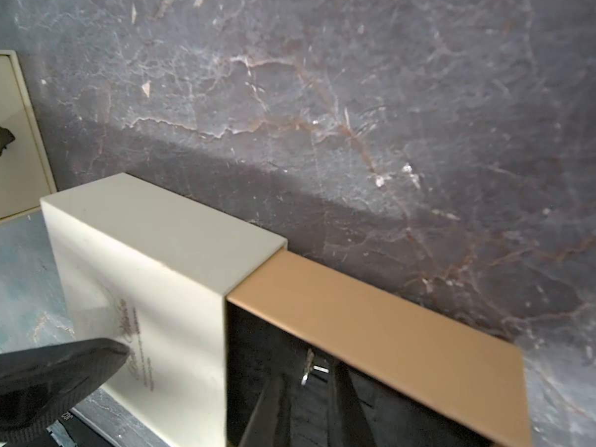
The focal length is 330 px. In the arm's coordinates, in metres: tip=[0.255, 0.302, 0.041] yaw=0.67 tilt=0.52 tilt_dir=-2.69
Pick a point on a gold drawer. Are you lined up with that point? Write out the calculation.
Gold drawer: at (375, 327)
Spot straight below the gripper: (348, 329)
Gap right in the picture ≈ 0.015 m
Gap up in the picture ≈ 0.021 m
Picture right, in the arm's axes = (cos(yaw), sin(yaw)) = (cos(0.67), sin(0.67)) = (0.784, 0.621)
Picture up, in the arm's axes = (-sin(yaw), cos(yaw)) = (-0.621, 0.784)
Move = gap right × picture right + gap up × picture up = 0.015 × (0.784, 0.621) + 0.021 × (-0.621, 0.784) = (-0.001, 0.026) m
Target = tip + move = (0.255, 0.302) + (-0.001, 0.026) = (0.254, 0.328) m
Length of the move = √((-0.001)² + 0.026²) = 0.026 m
Lined up (within 0.02 m)? 0.026 ≥ 0.02, so no
